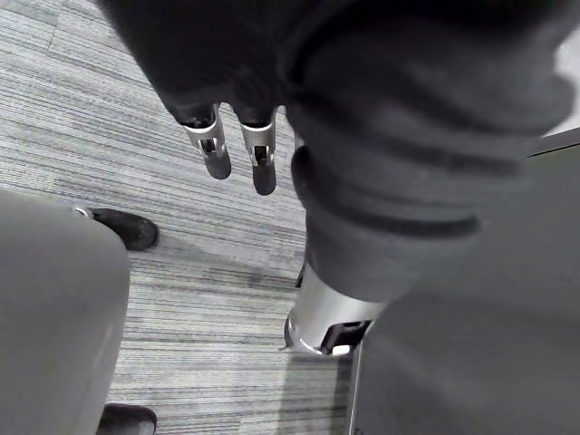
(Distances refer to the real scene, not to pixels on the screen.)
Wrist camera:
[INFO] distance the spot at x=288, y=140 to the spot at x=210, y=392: 608 millimeters.
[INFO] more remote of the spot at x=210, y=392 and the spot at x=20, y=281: The spot at x=210, y=392.
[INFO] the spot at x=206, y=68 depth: 73 millimeters.
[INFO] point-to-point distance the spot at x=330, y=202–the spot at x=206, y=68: 49 millimeters.
